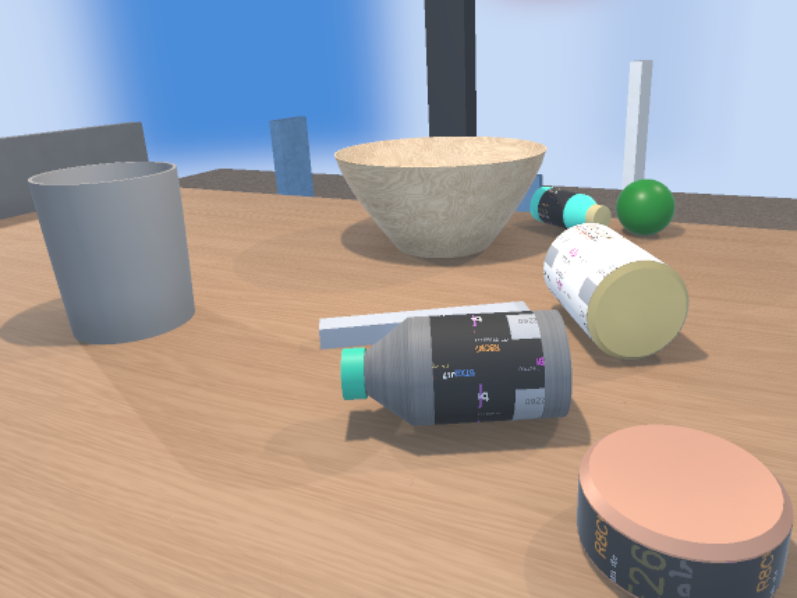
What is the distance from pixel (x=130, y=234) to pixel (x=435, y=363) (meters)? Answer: 0.277
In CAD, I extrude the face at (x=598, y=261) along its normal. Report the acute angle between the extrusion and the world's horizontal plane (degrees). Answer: 55
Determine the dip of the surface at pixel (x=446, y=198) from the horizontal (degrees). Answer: 63
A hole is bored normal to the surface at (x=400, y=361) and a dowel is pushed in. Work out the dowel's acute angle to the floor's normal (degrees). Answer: 60
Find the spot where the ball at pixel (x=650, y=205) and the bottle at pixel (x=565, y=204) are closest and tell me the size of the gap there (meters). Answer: 0.007
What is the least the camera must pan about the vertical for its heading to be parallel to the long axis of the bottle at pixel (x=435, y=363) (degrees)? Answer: 88
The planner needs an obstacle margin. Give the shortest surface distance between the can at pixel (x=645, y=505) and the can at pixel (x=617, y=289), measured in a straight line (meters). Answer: 0.120
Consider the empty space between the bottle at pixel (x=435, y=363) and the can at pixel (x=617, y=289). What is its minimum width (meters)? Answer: 0.040
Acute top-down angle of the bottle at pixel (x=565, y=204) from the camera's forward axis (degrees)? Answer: 28
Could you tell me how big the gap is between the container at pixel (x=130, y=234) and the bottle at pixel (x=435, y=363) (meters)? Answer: 0.207
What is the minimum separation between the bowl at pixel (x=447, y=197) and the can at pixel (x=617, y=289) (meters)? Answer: 0.114
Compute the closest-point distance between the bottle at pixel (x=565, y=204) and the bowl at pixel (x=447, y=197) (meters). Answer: 0.052
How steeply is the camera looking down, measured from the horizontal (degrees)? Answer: 22
